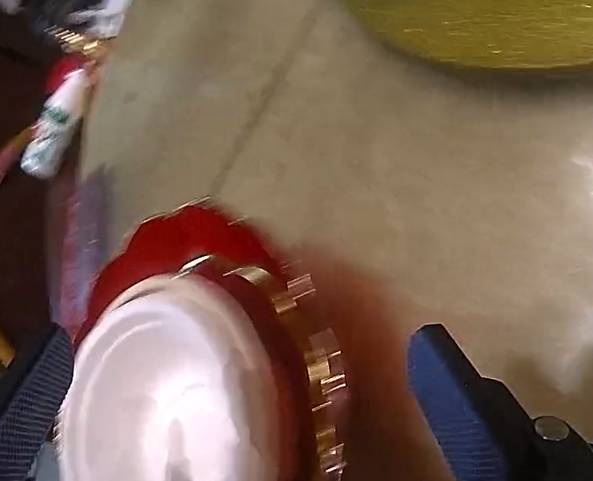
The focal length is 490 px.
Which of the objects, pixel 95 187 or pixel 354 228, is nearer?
pixel 354 228

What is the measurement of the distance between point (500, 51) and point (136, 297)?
0.672 ft

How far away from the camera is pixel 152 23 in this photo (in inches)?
19.23

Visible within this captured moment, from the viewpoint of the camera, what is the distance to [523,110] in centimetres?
20.8

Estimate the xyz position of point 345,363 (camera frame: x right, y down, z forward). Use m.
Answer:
(0.025, 0.062, 0.243)

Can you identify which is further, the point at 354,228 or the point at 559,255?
the point at 354,228

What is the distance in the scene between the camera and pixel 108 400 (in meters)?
0.22

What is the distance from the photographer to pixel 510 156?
0.687 ft

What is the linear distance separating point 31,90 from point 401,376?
1376 mm

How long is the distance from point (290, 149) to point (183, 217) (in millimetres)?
103

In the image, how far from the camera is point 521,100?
20.9cm

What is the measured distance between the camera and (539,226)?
194 mm

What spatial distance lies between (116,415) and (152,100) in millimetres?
317

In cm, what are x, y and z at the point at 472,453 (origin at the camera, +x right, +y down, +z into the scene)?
(3.5, 4.2, 8.6)

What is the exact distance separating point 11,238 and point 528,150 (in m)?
1.22

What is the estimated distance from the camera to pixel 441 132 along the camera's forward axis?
23.6 centimetres

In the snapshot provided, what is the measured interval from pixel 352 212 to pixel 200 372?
121mm

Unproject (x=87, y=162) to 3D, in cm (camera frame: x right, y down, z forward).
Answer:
(-22.3, -8.2, 48.8)

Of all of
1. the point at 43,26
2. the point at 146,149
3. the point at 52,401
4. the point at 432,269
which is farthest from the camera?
the point at 43,26

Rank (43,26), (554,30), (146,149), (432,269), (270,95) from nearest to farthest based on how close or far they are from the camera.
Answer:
1. (554,30)
2. (432,269)
3. (270,95)
4. (146,149)
5. (43,26)

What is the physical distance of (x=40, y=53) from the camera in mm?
1246

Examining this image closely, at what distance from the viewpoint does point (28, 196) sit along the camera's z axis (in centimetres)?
113.9

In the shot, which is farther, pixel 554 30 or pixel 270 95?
pixel 270 95
